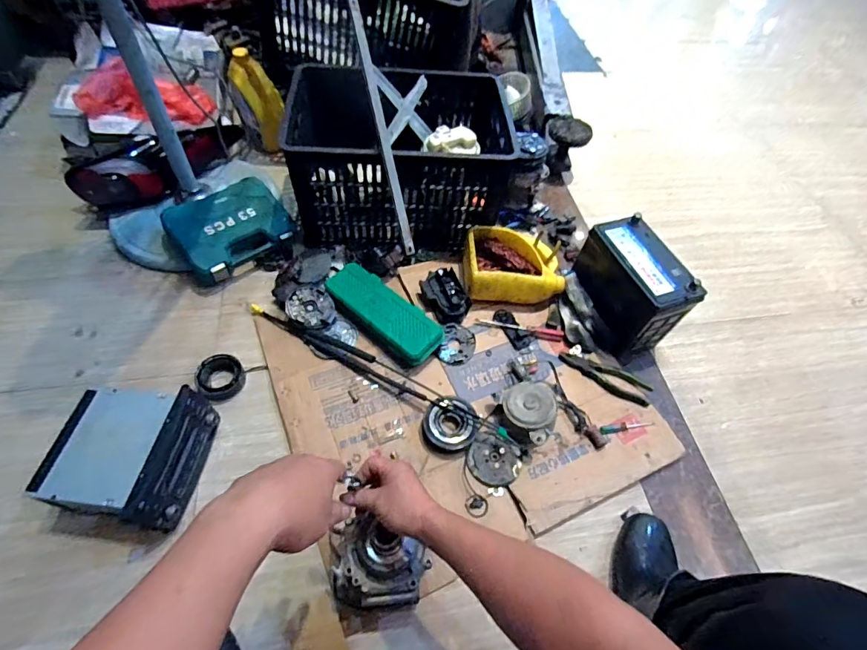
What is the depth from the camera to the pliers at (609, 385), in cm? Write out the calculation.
Edges: (558, 355), (645, 395)
Real size across the line of sight ≈ 20.2 cm
Size in pixels = √((645 - 558)² + (395 - 355)²) = 96 px
Focal length ≈ 430 px
Distance = focal length · real size / size in pixels = 430 · 20.2 / 96 = 90.5 cm
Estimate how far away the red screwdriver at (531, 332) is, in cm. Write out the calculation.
Edges: (476, 320), (564, 338)
Real size across the line of sight ≈ 20.0 cm
Size in pixels = √((564 - 476)² + (338 - 320)²) = 90 px
Distance = focal length · real size / size in pixels = 430 · 20.0 / 90 = 95.6 cm
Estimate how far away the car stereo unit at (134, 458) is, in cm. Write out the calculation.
Edges: (63, 426), (201, 475)
Real size across the line of sight ≈ 24.4 cm
Size in pixels = √((201 - 63)² + (475 - 426)²) = 146 px
Distance = focal length · real size / size in pixels = 430 · 24.4 / 146 = 71.9 cm
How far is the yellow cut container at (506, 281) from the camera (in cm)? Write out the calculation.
Edges: (463, 279), (564, 279)
Real size across the line of sight ≈ 23.7 cm
Size in pixels = 564 - 463 = 101 px
Distance = focal length · real size / size in pixels = 430 · 23.7 / 101 = 100.9 cm
